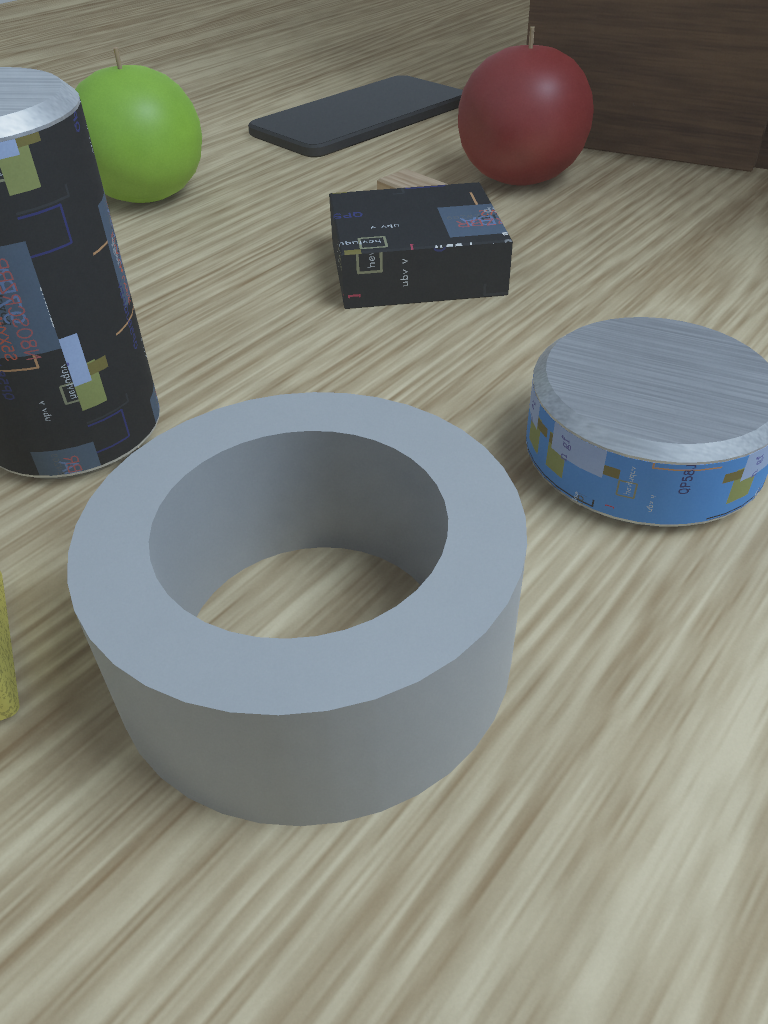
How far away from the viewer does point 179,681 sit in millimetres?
172

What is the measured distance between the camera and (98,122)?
1.422 feet

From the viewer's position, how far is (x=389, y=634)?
18.0 centimetres

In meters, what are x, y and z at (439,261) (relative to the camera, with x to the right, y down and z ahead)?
(0.026, -0.115, 0.374)

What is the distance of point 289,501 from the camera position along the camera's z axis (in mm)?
253

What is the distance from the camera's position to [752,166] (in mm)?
489

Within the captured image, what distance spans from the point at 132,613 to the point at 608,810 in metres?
0.12

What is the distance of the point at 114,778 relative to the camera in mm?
209

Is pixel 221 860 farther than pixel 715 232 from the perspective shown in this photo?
No

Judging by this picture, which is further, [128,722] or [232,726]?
[128,722]

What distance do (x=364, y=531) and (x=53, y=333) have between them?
0.384 ft

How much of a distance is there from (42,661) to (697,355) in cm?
23.6

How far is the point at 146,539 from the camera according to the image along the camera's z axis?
0.670 feet

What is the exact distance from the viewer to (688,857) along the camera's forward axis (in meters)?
0.19

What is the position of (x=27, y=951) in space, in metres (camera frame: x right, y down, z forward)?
(-0.078, 0.097, 0.179)

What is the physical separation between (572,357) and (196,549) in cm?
14.5

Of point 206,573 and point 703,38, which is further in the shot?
point 703,38
